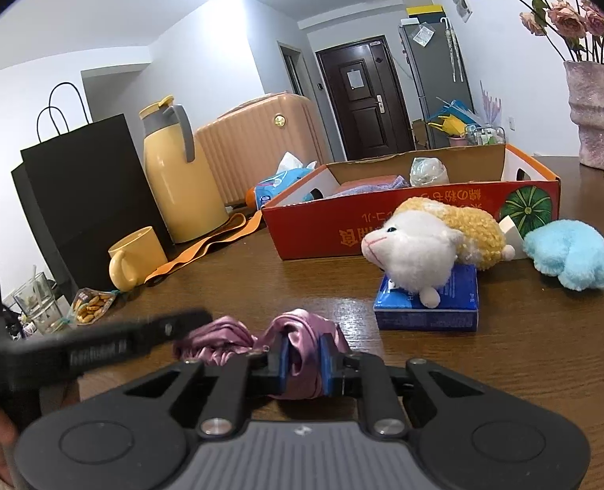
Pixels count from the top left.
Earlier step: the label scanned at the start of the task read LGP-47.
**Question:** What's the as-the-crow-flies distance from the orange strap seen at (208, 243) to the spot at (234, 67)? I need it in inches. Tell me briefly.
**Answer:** Estimated: 108.6 inches.

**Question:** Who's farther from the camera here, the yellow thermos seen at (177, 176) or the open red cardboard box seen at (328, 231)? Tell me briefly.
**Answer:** The yellow thermos is more distant.

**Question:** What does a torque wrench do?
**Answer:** It tightens a bolt or nut to a chosen torque.

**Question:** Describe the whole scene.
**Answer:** A black gripper is in front of a brown table, close to a twisted piece of shiny pink fabric. On the table are a red open box, plush toys, a yellow mug, a yellow jug and a black paper bag. Behind it are white walls, a dark door and a grey cabinet.

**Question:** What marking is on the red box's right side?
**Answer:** It has a round green watermelon-like design with dark stripes.

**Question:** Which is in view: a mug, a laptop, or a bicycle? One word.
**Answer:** Mug

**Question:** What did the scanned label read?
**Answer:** The scanned label read LGP-47.

